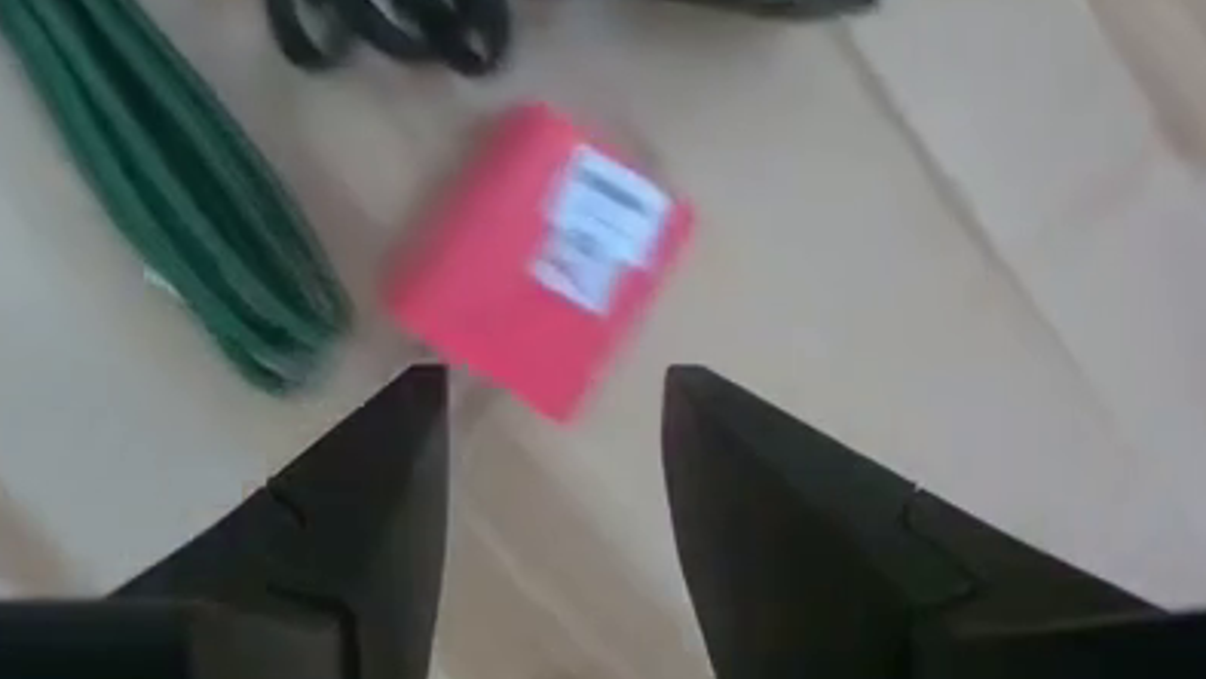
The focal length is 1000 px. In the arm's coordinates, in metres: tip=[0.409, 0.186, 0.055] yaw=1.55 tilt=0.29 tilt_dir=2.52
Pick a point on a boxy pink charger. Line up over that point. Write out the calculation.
Boxy pink charger: pixel (540, 255)
Going straight down, the gripper lands at: (507, 332)
Offset right in the image ≈ 0.005 m
Offset up in the image ≈ 0.010 m
Image right, in the arm's axes = (cos(yaw), sin(yaw)) = (cos(1.55), sin(1.55)) = (0.021, 1.000)
Image up, in the arm's axes = (-sin(yaw), cos(yaw)) = (-1.000, 0.021)
Move = offset right * image right + offset up * image up = 0.005 * (0.021, 1.000) + 0.010 * (-1.000, 0.021) = (-0.010, 0.005) m
Target = tip + move = (0.409, 0.186) + (-0.010, 0.005) = (0.399, 0.191) m
Length of the move = sqrt((-0.010)^2 + 0.005^2) = 0.011 m
Lined up to begin with (within 0.02 m)? 0.011 < 0.02, so yes
